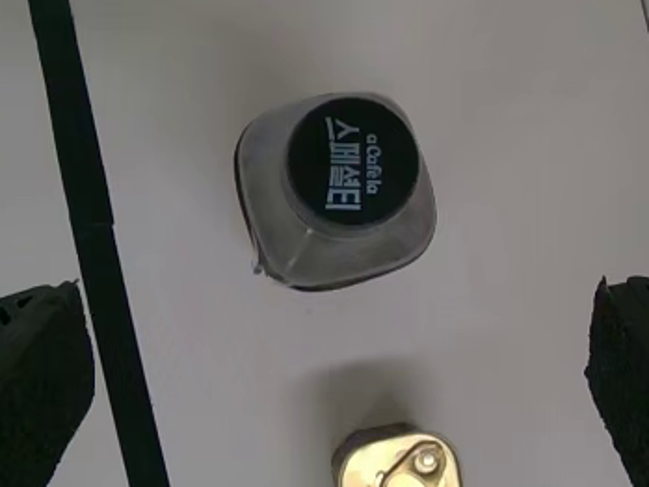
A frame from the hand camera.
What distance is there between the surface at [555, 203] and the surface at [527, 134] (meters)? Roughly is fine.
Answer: 0.04
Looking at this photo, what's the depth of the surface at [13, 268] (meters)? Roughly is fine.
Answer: 0.36
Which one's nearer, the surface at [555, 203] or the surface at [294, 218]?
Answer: surface at [294, 218]
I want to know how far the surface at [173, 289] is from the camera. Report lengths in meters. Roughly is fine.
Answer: 0.37
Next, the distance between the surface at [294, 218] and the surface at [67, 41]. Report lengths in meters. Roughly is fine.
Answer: 0.20
